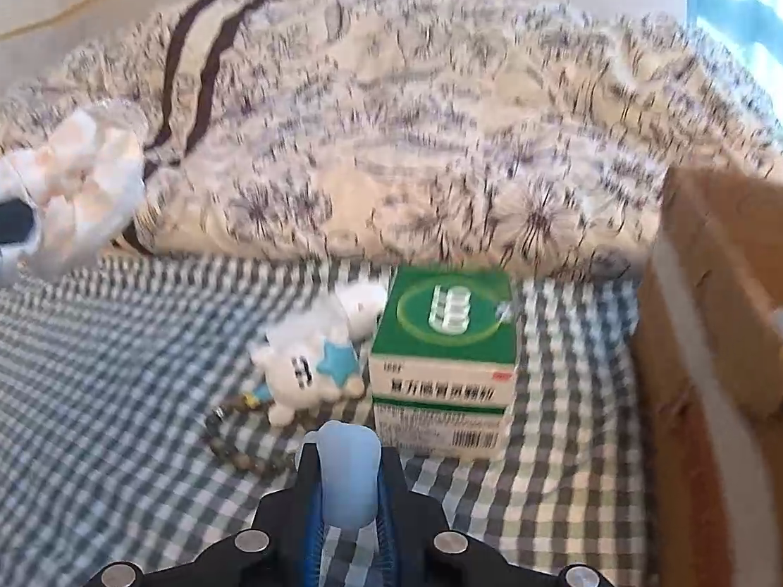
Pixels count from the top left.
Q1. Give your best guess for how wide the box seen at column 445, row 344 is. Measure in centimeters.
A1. About 7.4 centimeters.

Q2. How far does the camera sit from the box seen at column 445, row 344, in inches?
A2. Roughly 8.6 inches from the viewpoint.

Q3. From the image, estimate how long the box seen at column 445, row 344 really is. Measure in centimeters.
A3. Around 11.4 centimeters long.

